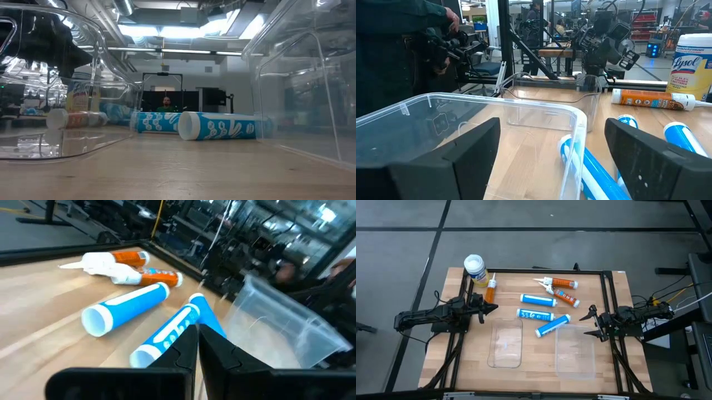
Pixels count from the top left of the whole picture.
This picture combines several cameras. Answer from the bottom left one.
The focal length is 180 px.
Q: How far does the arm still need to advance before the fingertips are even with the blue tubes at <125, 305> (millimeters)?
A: 183 millimeters
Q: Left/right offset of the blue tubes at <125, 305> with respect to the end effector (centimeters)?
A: 10.1 centimeters left
